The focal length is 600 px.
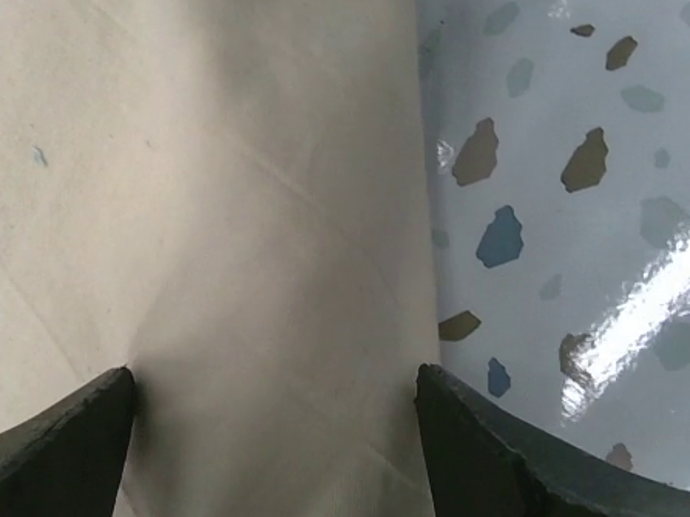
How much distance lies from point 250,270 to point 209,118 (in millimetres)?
37

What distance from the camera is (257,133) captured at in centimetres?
14.1

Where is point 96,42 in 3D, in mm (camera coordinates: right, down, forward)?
(-62, -54, 149)

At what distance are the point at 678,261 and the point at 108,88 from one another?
16.0 cm

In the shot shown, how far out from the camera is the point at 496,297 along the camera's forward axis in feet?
0.603

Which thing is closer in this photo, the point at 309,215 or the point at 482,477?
the point at 482,477

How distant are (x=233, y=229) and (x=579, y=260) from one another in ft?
0.334

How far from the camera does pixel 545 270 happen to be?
181 millimetres

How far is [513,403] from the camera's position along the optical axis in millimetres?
183

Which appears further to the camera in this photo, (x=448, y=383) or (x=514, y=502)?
(x=448, y=383)

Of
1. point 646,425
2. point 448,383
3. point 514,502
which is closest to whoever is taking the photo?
point 514,502

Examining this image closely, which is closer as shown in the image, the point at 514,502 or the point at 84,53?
the point at 514,502

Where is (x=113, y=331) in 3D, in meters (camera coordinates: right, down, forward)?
(-0.059, 0.018, 0.150)

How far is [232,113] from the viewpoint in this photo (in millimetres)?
140

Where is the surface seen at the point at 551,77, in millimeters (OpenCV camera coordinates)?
(60, -53, 180)

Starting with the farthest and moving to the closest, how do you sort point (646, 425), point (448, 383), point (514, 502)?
point (646, 425) → point (448, 383) → point (514, 502)

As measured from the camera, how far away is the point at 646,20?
6.87 inches

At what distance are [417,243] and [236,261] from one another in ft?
0.159

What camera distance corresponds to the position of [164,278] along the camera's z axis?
0.144 meters

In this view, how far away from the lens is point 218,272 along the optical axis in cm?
14.1

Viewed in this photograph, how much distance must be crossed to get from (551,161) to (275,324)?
9.7cm

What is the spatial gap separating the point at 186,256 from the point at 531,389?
0.357 ft

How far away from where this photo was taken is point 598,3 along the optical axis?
6.99 inches
